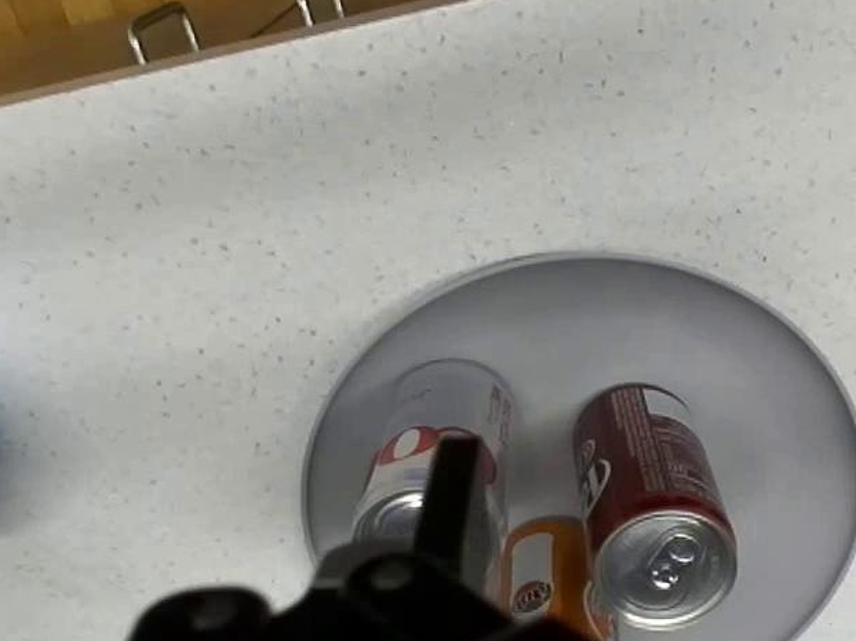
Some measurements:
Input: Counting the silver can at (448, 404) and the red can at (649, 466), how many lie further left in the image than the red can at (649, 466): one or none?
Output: one
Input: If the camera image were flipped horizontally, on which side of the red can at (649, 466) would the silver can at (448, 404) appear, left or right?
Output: right
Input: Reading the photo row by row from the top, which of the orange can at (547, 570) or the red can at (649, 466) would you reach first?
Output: the red can
